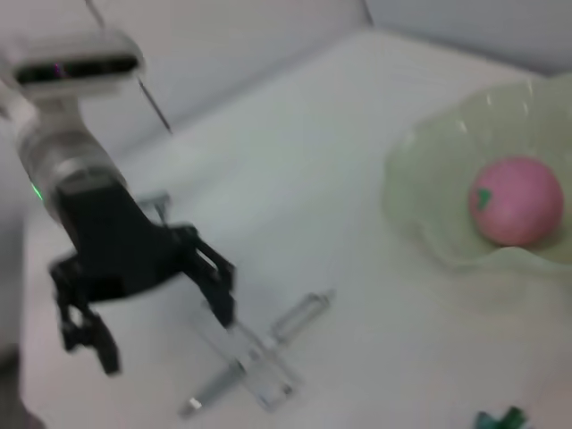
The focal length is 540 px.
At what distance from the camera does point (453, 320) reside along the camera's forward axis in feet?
1.245

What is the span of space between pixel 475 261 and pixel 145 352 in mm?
285

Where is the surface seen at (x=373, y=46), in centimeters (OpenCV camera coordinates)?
(11.7, -24.6, 78.5)

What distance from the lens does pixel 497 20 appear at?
60.0 centimetres

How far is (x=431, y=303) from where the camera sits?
0.397 m

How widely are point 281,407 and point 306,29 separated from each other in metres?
0.619

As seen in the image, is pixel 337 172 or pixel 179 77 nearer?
pixel 337 172

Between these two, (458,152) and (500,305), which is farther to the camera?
(458,152)

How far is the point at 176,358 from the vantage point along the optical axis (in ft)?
1.471

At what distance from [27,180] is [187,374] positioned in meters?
0.474

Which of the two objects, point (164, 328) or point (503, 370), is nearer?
point (503, 370)

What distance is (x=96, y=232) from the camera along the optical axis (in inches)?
13.02

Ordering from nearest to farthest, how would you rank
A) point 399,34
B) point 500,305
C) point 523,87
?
point 500,305 → point 523,87 → point 399,34

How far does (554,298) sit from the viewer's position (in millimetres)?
363

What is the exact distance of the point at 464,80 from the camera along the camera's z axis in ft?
2.020

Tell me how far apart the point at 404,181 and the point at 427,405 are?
0.182 meters

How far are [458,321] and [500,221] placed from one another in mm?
76

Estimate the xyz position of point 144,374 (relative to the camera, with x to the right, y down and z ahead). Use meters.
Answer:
(-0.121, 0.131, 0.448)

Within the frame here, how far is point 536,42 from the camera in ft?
1.861

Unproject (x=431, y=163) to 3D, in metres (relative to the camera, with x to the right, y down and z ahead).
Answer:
(0.120, -0.046, 0.469)

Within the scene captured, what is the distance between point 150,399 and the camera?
1.395ft

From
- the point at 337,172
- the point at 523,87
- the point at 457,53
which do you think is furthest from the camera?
the point at 457,53

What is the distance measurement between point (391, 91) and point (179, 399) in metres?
0.433
